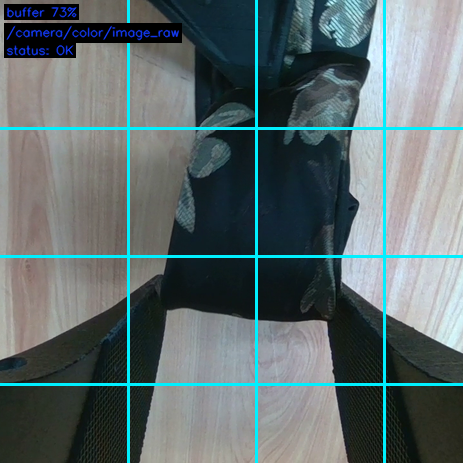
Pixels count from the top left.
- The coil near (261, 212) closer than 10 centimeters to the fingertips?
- Yes
